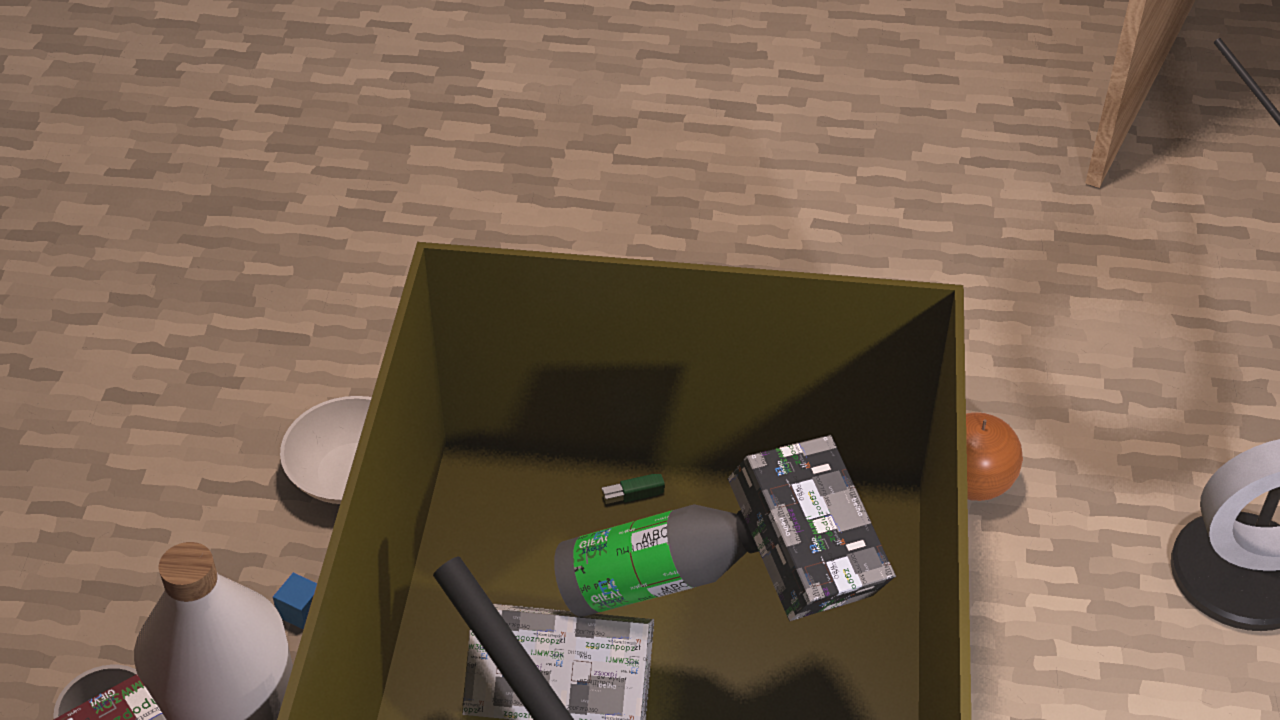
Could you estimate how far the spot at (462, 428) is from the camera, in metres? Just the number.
1.46
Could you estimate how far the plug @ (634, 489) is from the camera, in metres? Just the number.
1.42
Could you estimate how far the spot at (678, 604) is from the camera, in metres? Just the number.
1.36
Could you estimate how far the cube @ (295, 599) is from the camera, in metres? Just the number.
1.34
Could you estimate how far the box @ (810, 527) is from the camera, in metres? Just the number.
1.15
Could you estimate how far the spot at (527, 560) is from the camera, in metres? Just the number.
1.39
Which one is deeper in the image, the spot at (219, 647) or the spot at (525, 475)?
spot at (525, 475)
